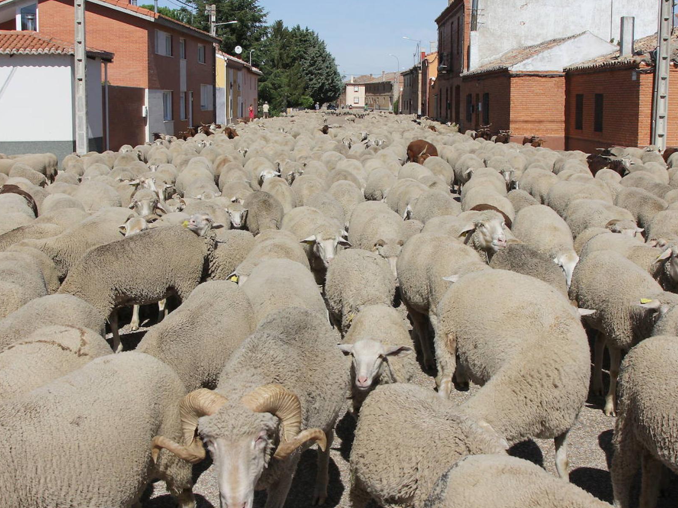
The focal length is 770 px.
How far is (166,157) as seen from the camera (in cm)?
1977

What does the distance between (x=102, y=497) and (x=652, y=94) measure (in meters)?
22.1

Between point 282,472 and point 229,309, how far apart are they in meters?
1.90

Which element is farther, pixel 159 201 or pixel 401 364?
pixel 159 201

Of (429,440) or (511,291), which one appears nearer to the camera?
(429,440)

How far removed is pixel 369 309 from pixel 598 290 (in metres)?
2.16

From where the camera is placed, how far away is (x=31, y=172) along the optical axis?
1589cm

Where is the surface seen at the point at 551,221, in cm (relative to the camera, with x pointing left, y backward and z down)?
(-274, -989, -42)

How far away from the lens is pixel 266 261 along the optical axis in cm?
768

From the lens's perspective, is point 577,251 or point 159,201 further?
point 159,201

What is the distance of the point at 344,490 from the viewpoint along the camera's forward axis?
5475 millimetres

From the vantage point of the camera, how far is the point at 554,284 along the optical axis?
289 inches

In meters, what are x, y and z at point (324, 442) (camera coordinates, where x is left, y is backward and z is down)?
(0.08, -4.38, 1.07)

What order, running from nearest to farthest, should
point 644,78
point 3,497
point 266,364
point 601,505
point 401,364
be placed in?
point 601,505, point 3,497, point 266,364, point 401,364, point 644,78

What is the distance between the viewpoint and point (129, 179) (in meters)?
15.3

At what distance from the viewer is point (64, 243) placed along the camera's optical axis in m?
8.80

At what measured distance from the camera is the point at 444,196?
11.5 m

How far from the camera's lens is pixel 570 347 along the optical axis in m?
5.28

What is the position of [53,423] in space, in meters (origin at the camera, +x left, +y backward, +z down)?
(1.54, -4.16, 0.91)

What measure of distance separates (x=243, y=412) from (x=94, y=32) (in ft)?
101

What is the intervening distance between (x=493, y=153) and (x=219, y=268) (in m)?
13.0

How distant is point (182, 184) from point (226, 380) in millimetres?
11346

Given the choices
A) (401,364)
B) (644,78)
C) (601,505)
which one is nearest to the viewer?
(601,505)
